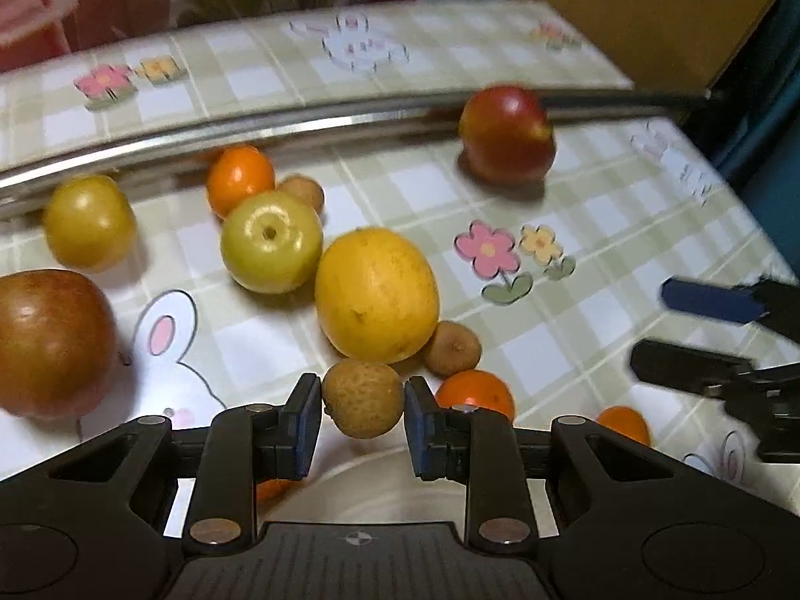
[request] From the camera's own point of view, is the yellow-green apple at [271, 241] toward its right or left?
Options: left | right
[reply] left
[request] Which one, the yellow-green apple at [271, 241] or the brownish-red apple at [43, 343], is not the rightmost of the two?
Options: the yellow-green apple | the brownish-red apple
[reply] the brownish-red apple
